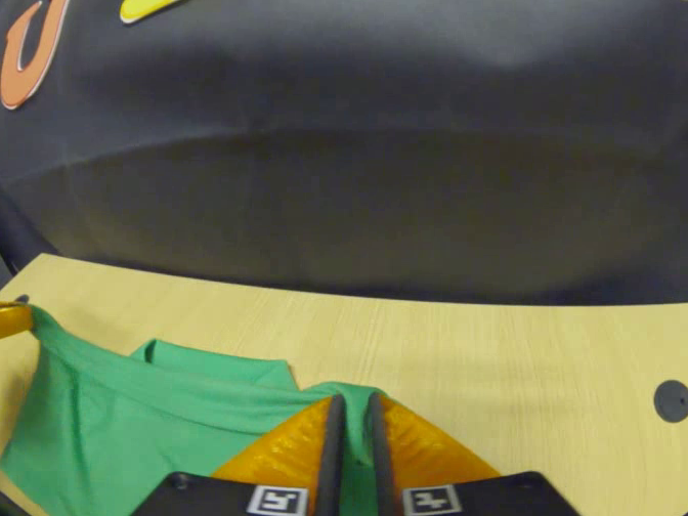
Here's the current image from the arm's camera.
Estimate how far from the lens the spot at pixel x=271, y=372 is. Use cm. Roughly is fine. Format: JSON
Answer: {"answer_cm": 24}
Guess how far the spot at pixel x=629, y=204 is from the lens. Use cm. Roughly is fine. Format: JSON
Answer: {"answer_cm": 20}
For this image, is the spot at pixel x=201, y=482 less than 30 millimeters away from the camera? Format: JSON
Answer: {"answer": false}
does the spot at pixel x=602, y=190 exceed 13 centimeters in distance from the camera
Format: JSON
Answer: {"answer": true}
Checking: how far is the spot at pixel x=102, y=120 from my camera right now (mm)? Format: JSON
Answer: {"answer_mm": 255}
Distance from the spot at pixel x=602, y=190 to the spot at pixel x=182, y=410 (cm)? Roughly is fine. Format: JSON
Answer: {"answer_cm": 38}
